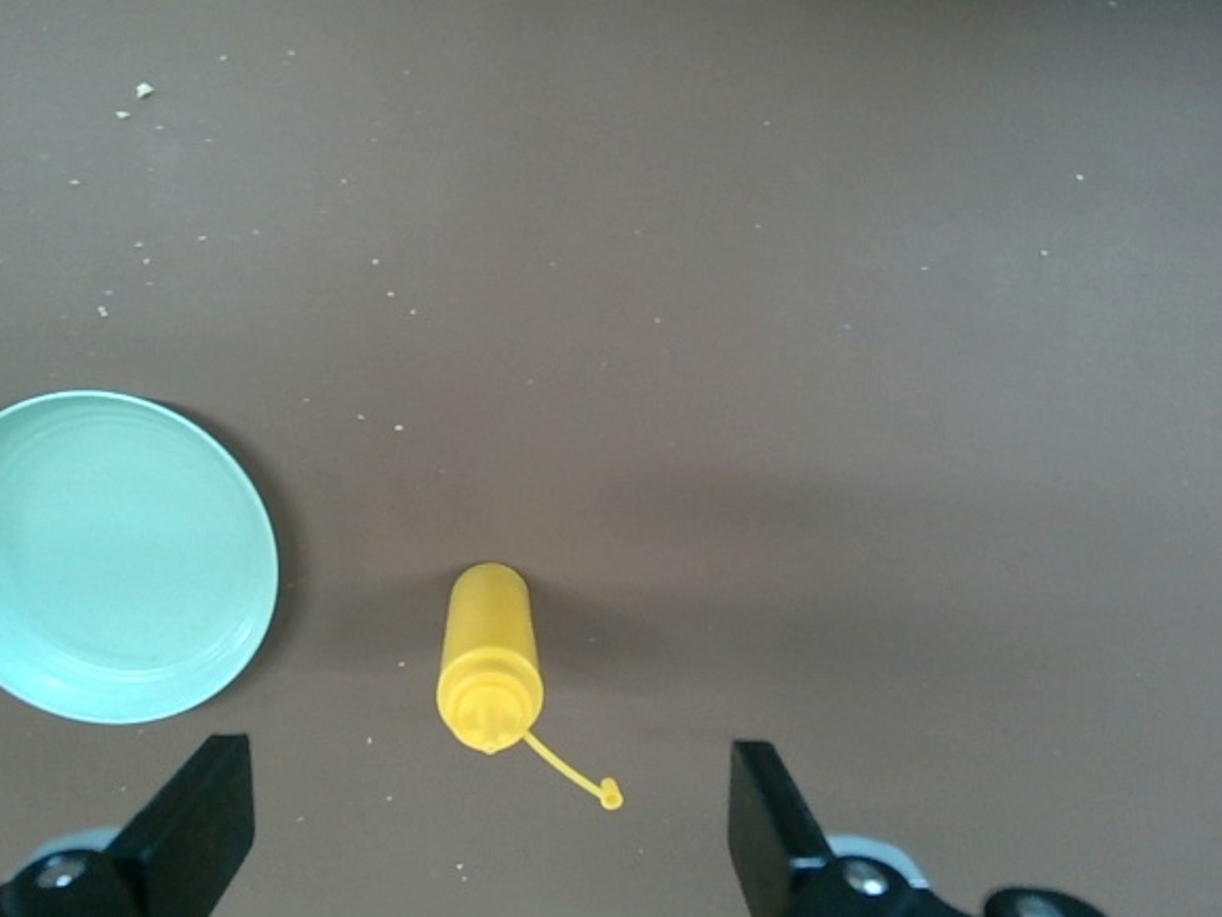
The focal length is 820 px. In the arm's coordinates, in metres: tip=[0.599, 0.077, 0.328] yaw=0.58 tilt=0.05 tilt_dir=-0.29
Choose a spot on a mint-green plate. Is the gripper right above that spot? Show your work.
Mint-green plate: pixel (100, 547)
Where the gripper would land: (511, 477)
Offset right in the image ≈ -0.246 m
Offset up in the image ≈ -0.036 m
Image right, in the arm's axes = (cos(yaw), sin(yaw)) = (cos(0.58), sin(0.58)) = (0.836, 0.548)
Image up, in the arm's axes = (-sin(yaw), cos(yaw)) = (-0.548, 0.836)
Move = offset right * image right + offset up * image up = -0.246 * (0.836, 0.548) + (-0.036) * (-0.548, 0.836) = (-0.186, -0.165) m
New position = tip + move = (0.599, 0.077) + (-0.186, -0.165) = (0.413, -0.088) m
Length of the move = sqrt((-0.186)^2 + (-0.165)^2) = 0.249 m
Lined up (within 0.02 m)? 0.249 >= 0.02, so no
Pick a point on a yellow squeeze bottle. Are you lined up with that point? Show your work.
Yellow squeeze bottle: pixel (489, 694)
Where the gripper would land: (511, 477)
Offset right in the image ≈ -0.010 m
Offset up in the image ≈ -0.071 m
Image right, in the arm's axes = (cos(yaw), sin(yaw)) = (cos(0.58), sin(0.58)) = (0.836, 0.548)
Image up, in the arm's axes = (-sin(yaw), cos(yaw)) = (-0.548, 0.836)
Move = offset right * image right + offset up * image up = -0.010 * (0.836, 0.548) + (-0.071) * (-0.548, 0.836) = (0.031, -0.065) m
New position = tip + move = (0.599, 0.077) + (0.031, -0.065) = (0.630, 0.012) m
Length of the move = sqrt(0.031^2 + (-0.065)^2) = 0.072 m
Lined up (within 0.02 m)? 0.072 >= 0.02, so no
